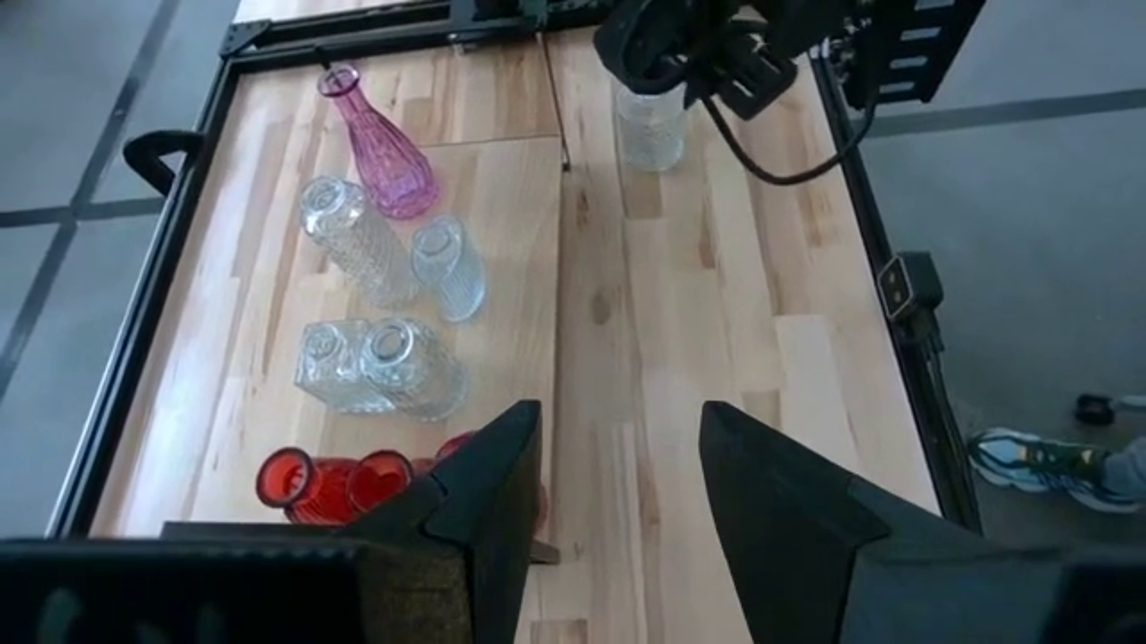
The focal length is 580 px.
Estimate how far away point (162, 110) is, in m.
2.138
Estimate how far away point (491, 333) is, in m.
0.504
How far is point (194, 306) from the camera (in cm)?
61.5
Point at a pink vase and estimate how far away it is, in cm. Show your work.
Location: (396, 172)
Endpoints: (340, 63), (416, 215)
Span in the image = sqrt((416 - 340)^2 + (215 - 63)^2) = 170 px
Real span ≈ 15.1 cm
Depth = focal length * real span / span in the image = 580 * 15.1 / 170 = 51.5 cm
